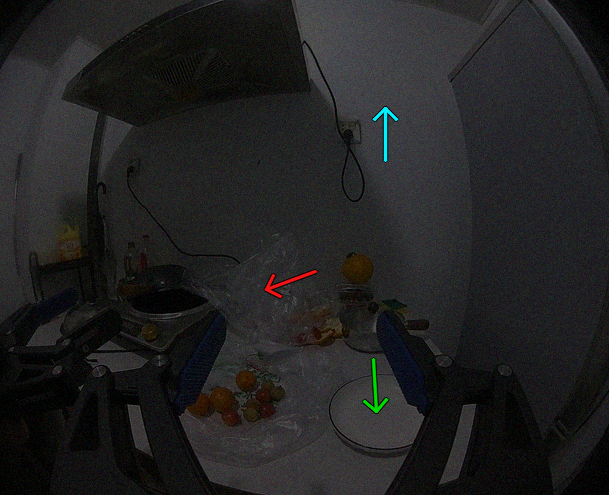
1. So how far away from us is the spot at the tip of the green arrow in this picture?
Roughly 11.9 in from the viewpoint.
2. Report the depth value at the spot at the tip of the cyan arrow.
I'd estimate 28.8 in.
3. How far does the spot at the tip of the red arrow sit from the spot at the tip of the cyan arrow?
approx 30.1 in
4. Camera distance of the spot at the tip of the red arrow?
That's 22.2 in.
